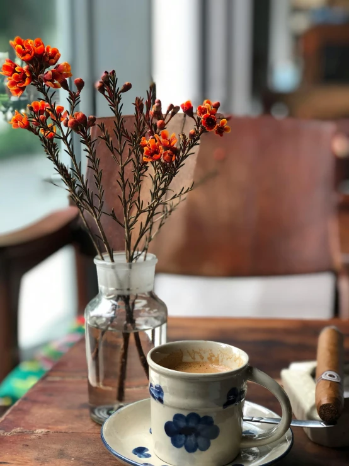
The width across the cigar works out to 0.022 m.
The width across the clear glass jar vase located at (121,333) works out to 0.070 m.
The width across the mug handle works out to 0.042 m.
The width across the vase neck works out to 0.048 m.
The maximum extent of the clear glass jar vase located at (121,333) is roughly 0.149 m.
